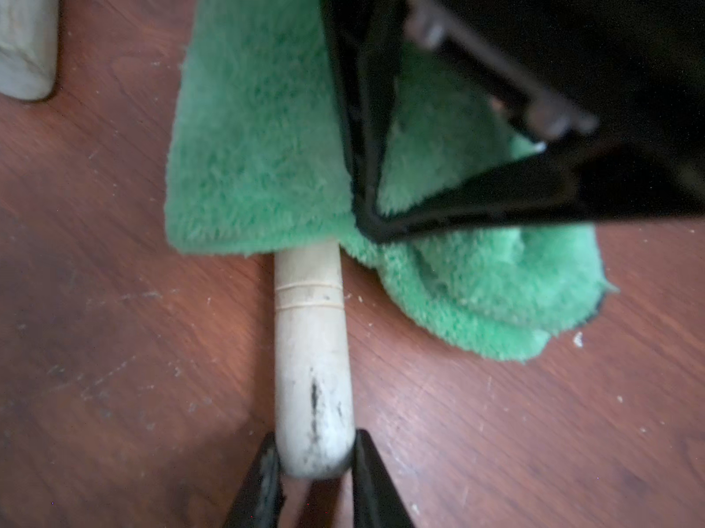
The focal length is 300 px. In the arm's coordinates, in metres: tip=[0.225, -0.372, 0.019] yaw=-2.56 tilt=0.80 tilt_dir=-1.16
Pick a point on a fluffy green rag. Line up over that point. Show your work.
Fluffy green rag: pixel (259, 150)
Where the gripper would land: (318, 440)
Error right in the picture ≈ -0.022 m
Error up in the picture ≈ 0.072 m
Picture right, in the arm's axes = (cos(yaw), sin(yaw)) = (cos(-2.56), sin(-2.56)) = (-0.836, -0.549)
Picture up, in the arm's axes = (-sin(yaw), cos(yaw)) = (0.549, -0.836)
Move = error right × picture right + error up × picture up = -0.022 × (-0.836, -0.549) + 0.072 × (0.549, -0.836) = (0.058, -0.048) m
Target = tip + move = (0.225, -0.372) + (0.058, -0.048) = (0.283, -0.420) m
Distance to move = √(0.058² + (-0.048)²) = 0.075 m
Lined up before moving (within 0.02 m)? 0.075 ≥ 0.02, so no
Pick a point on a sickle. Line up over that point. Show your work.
Sickle: pixel (310, 357)
Where the gripper would land: (318, 440)
Error right in the picture ≈ -0.005 m
Error up in the picture ≈ 0.024 m
Picture right, in the arm's axes = (cos(yaw), sin(yaw)) = (cos(-2.56), sin(-2.56)) = (-0.836, -0.549)
Picture up, in the arm's axes = (-sin(yaw), cos(yaw)) = (0.549, -0.836)
Move = error right × picture right + error up × picture up = -0.005 × (-0.836, -0.549) + 0.024 × (0.549, -0.836) = (0.017, -0.017) m
Target = tip + move = (0.225, -0.372) + (0.017, -0.017) = (0.242, -0.389) m
Distance to move = √(0.017² + (-0.017)²) = 0.024 m
Lined up before moving (within 0.02 m)? 0.024 ≥ 0.02, so no
